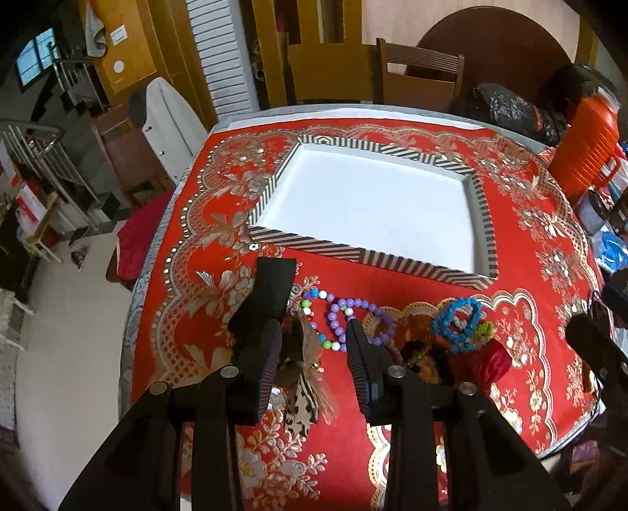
Depth order question: does the surface at (x=124, y=175) come after the surface at (x=124, y=296) going away from the camera? (Y/N) Answer: N
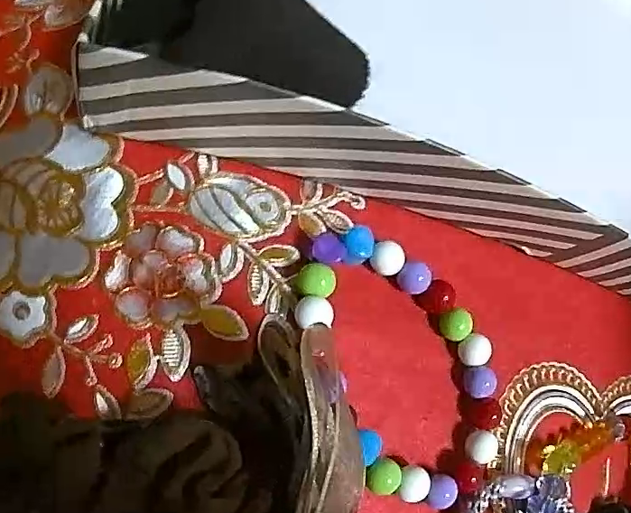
Depth order question: does the surface at (x=508, y=400) come after the surface at (x=292, y=380) going away from the camera? (Y/N) Answer: Y
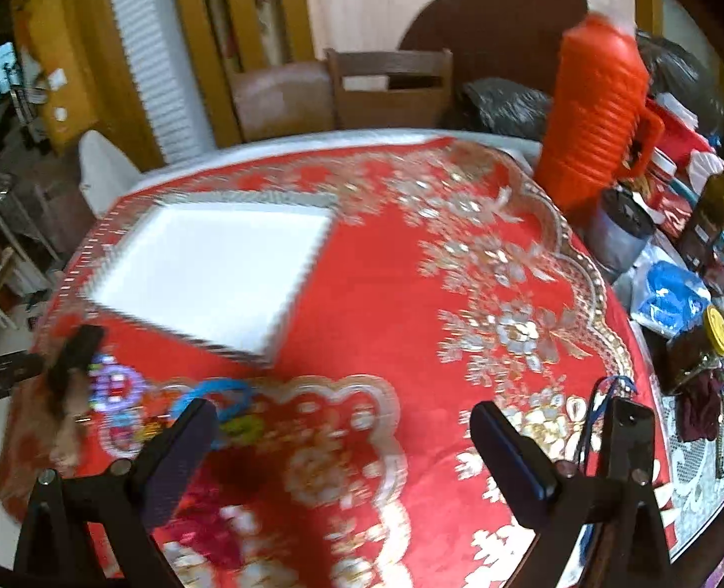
Depth order question: does the surface at (x=531, y=334) come after the surface at (x=488, y=428) going away from the camera? (Y/N) Answer: Y
